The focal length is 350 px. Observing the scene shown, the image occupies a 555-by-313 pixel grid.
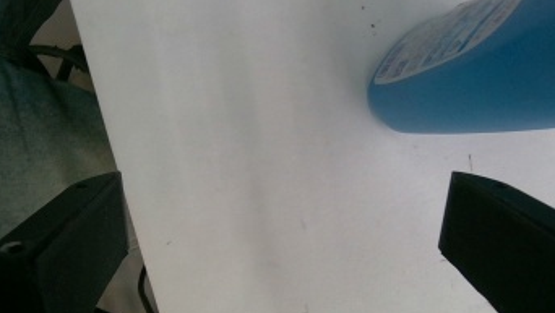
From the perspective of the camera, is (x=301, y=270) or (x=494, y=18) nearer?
(x=494, y=18)

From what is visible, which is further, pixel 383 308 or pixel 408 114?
pixel 383 308

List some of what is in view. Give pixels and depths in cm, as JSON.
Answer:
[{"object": "bottle", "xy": [492, 70], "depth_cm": 13.2}]

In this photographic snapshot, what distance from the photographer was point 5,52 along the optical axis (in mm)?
352

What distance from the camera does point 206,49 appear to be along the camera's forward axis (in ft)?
0.75

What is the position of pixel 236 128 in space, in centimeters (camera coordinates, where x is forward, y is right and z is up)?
(23.7, -2.8, 1.8)

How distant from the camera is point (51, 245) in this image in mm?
60

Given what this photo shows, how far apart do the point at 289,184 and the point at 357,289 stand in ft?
0.31

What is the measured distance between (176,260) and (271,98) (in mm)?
131

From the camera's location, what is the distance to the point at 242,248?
24.6 centimetres

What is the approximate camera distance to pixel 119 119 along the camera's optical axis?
227 mm

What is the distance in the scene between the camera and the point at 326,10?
0.24 m

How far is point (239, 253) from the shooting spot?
0.806ft

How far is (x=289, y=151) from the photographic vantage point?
0.24m

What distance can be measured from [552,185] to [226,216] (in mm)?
235

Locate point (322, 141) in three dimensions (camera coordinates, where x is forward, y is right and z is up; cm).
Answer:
(24.4, 3.0, 1.0)

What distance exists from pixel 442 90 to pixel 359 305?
0.566 feet

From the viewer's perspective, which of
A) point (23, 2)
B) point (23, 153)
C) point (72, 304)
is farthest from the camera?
point (23, 2)
